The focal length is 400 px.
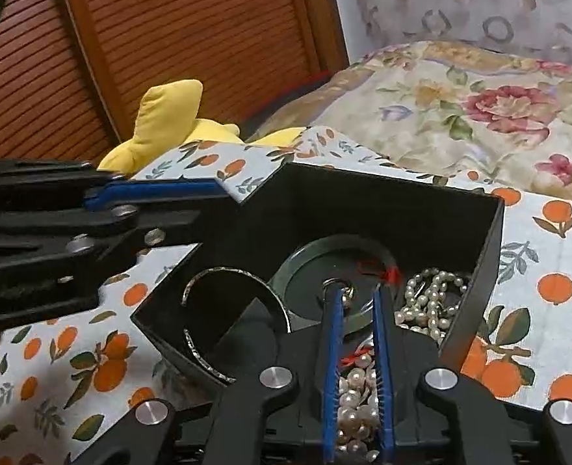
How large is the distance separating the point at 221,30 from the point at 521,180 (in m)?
0.825

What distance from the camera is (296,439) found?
70 mm

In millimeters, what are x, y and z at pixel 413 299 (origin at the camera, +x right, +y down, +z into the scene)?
(63, 34, 191)

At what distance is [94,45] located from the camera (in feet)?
2.372

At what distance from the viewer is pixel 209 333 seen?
0.699 feet

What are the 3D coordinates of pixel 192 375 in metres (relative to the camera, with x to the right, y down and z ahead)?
(-0.044, 0.064, 0.170)

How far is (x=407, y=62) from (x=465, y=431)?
4.098 feet

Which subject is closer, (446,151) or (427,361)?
(427,361)

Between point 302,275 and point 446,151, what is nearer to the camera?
point 302,275

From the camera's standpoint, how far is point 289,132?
2.278 feet

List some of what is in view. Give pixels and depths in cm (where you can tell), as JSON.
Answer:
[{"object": "dark green bangle", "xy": [340, 257]}, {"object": "silver bangle", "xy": [223, 283]}, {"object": "pearl necklace", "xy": [428, 293]}, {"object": "yellow plush toy", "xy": [171, 127], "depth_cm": 60.9}, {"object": "red cord bracelet", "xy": [383, 274]}, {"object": "black open box", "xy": [392, 199], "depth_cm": 19.7}]

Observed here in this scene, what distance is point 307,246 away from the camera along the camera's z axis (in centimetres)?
24.2

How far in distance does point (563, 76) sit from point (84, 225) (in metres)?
1.247

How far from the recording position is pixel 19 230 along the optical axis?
0.098 m

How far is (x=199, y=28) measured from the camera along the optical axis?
0.912m

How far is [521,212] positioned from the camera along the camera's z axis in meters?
0.220

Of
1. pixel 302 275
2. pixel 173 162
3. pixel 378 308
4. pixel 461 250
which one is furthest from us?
pixel 173 162

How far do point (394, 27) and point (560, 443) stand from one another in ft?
7.447
